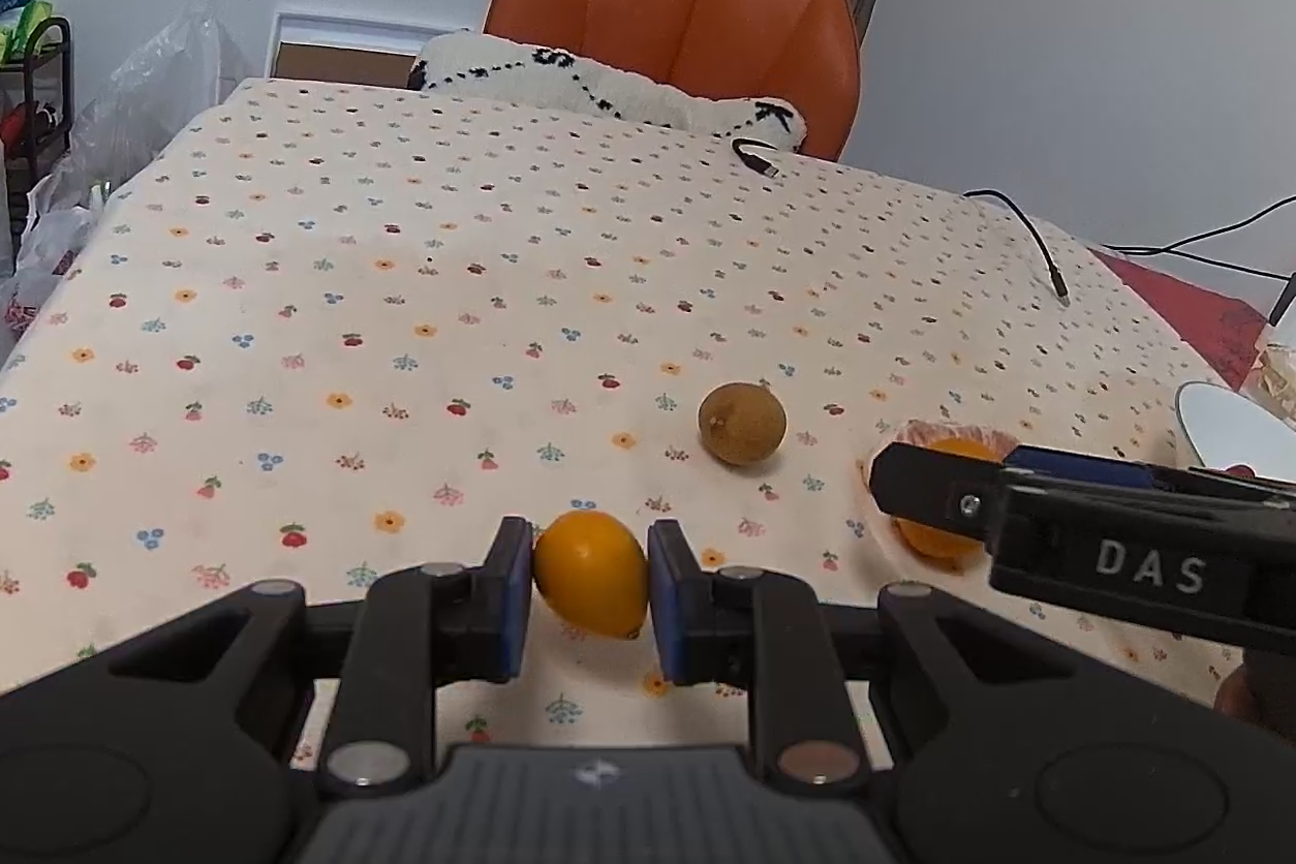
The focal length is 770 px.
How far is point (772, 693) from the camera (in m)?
0.07
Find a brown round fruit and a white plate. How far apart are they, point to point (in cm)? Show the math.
Brown round fruit: at (743, 418), depth: about 23.9 cm
White plate: at (1225, 428), depth: about 32.3 cm
Difference in the image plane: about 30.8 cm
Depth difference = 32.3 - 23.9 = 8.4 cm
Total distance = sqrt(difference in the image plane^2 + depth difference^2) = sqrt(30.8^2 + 8.4^2) = 31.9 cm
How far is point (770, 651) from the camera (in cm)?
8.3
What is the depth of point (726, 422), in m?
0.24
